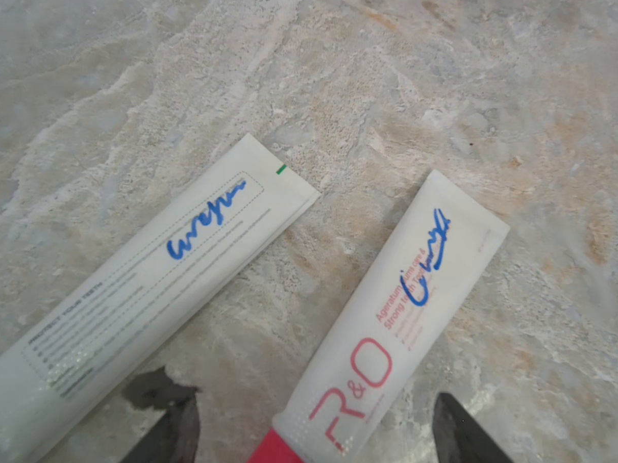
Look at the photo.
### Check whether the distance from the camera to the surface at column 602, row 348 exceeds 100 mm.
yes

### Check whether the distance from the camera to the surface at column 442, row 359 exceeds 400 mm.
no

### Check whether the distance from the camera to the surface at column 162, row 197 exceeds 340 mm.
no

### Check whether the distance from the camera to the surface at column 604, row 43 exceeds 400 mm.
no

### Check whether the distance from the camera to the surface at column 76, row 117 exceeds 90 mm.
yes

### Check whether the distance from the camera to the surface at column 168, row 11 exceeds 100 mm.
yes

